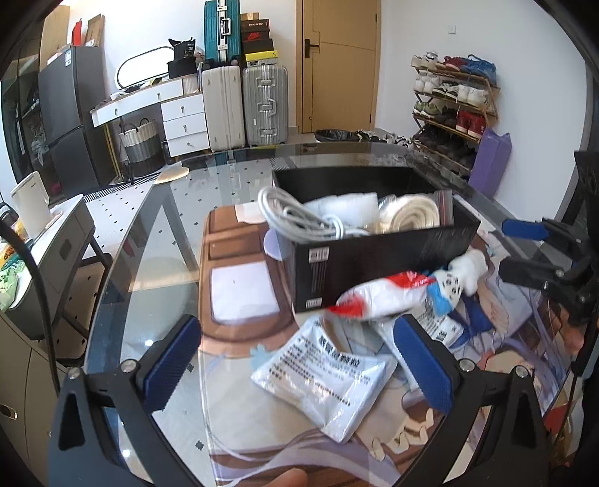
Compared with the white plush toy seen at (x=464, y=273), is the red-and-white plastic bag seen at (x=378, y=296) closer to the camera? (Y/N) Y
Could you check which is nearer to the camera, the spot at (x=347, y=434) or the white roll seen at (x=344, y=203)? the spot at (x=347, y=434)
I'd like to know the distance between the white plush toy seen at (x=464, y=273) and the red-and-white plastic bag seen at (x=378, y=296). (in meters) roughly 0.104 m
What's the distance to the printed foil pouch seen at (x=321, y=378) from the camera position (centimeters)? roughly 13.5 cm
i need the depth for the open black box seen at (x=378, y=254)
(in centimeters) roughly 15.4 cm
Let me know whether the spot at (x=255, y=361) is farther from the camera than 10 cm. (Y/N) Y
